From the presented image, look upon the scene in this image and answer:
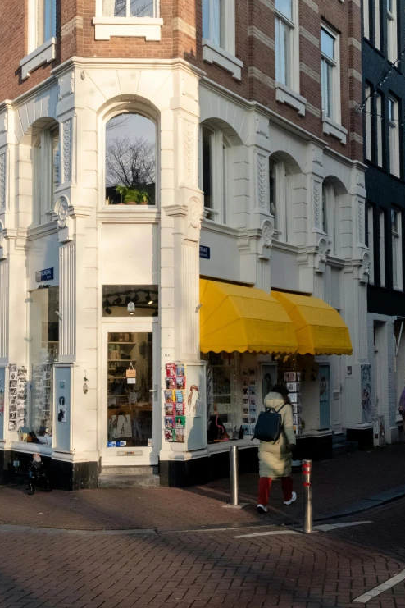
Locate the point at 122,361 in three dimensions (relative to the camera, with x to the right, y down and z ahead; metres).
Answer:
(-1.43, 1.03, 14.72)

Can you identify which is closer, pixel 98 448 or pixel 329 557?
pixel 329 557

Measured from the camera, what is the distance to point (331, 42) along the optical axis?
2113 centimetres

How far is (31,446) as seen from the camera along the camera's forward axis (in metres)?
15.9

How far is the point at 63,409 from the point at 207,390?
112 inches

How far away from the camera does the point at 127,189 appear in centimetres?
1504

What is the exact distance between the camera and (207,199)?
16255mm

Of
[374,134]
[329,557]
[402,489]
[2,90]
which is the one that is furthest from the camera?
[374,134]

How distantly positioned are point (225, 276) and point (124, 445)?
12.9 ft

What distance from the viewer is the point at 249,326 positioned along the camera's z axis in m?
14.8

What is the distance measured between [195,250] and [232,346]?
186cm

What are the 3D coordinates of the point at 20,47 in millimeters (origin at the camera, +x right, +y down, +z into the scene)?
(-3731, -5273, 16845)

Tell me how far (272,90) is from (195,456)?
26.8 feet

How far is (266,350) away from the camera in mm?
15103

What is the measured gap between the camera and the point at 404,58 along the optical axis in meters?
26.4

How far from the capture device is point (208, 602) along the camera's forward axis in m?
7.03

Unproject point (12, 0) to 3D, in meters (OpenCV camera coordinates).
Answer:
(-3.97, -6.35, 17.15)

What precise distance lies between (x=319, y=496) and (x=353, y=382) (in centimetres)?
794

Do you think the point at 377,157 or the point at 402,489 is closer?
the point at 402,489

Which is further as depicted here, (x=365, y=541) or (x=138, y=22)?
(x=138, y=22)

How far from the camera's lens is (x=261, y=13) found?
681 inches

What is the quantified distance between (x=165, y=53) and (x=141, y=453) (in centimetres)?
718

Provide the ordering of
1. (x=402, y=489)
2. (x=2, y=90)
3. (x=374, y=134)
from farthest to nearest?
1. (x=374, y=134)
2. (x=2, y=90)
3. (x=402, y=489)
